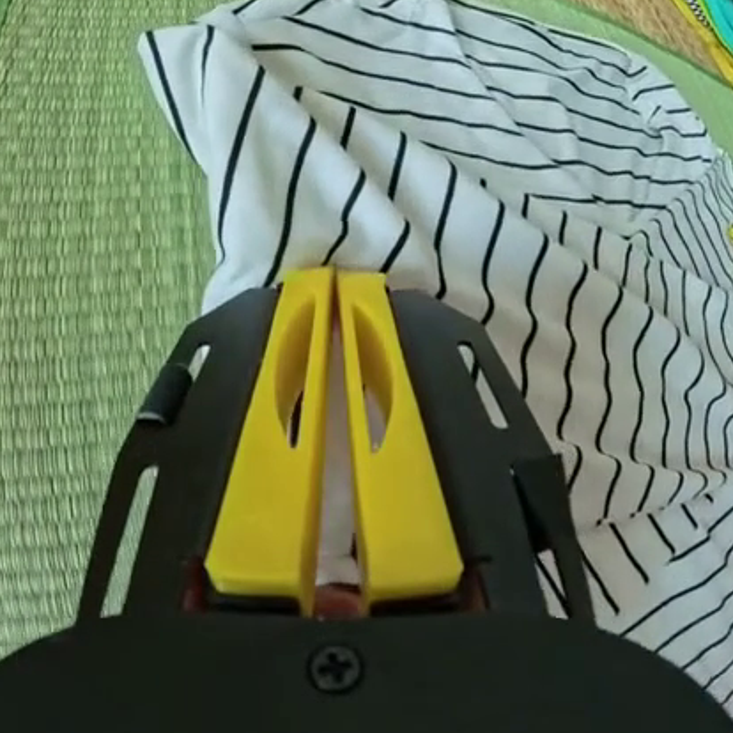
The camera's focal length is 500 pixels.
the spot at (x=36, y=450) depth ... 0.149 m
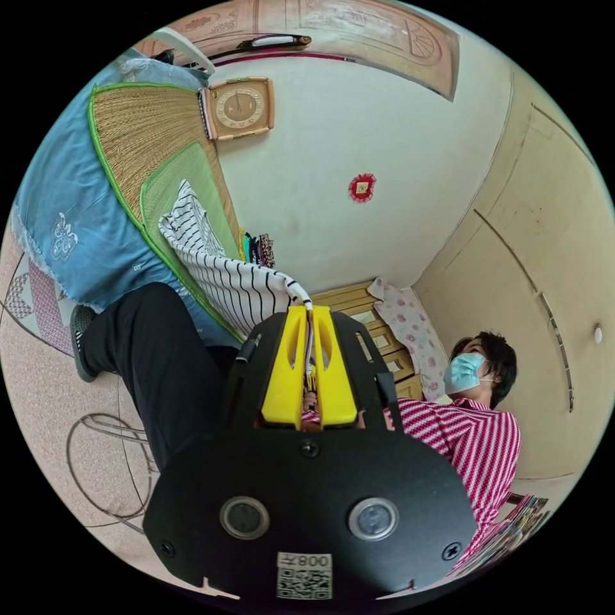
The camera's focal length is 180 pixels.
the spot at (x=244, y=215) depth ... 1.276 m
